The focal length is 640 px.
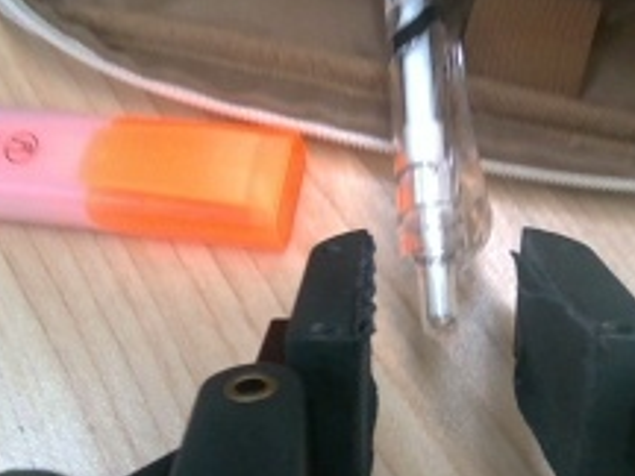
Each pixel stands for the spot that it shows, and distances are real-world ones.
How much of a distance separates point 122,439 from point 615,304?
94 mm

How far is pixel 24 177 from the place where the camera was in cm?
13.6

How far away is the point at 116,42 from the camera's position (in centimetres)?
15.3

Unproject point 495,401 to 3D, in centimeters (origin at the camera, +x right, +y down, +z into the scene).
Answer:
(3.3, 3.0, 11.4)

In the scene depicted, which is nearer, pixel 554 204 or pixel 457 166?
pixel 457 166

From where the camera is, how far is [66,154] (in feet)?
0.445

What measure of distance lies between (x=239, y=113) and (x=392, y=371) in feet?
0.213

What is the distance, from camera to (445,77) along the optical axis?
0.365 feet

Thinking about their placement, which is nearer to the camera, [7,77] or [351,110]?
[351,110]

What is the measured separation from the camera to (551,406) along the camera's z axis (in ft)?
0.260

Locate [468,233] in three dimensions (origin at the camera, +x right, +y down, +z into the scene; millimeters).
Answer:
(23, -1, 97)

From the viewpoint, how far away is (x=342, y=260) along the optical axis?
89mm

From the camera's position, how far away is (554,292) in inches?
3.05

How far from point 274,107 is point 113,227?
1.64 inches

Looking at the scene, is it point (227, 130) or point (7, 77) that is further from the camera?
point (7, 77)

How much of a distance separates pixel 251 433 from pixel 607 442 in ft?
0.133

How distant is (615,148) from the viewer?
4.88 inches
